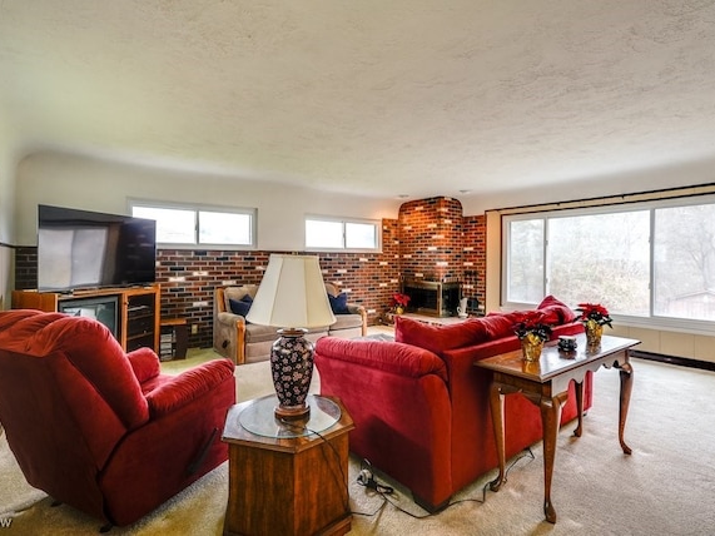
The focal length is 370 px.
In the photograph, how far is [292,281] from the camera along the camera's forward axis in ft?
5.46

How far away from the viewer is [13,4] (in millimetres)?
1569

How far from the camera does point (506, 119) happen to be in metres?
3.02

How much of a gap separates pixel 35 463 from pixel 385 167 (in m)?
3.96

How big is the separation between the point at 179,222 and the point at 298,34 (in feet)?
12.2

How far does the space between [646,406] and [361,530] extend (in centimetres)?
287

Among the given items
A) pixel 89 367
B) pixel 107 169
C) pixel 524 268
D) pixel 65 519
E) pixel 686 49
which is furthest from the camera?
pixel 524 268

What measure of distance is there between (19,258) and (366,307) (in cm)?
488

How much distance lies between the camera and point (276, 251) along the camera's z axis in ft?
18.6

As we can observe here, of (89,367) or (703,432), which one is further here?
(703,432)

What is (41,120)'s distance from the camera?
9.45 feet

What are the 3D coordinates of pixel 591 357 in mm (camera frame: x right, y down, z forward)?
(1297, 497, 2107)

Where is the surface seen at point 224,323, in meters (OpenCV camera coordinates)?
(-1.62, 0.68, 4.44)

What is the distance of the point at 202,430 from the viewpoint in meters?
1.87

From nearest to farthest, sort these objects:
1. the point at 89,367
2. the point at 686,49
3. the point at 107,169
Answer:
the point at 89,367
the point at 686,49
the point at 107,169

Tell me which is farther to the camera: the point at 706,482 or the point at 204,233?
the point at 204,233

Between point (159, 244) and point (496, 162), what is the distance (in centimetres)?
425

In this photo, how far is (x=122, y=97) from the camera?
250cm

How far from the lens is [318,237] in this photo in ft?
20.4

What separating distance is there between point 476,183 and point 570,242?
165cm

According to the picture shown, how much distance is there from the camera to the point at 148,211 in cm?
466

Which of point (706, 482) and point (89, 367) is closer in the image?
point (89, 367)

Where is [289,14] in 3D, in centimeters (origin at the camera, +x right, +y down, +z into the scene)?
(-31, -117, 169)
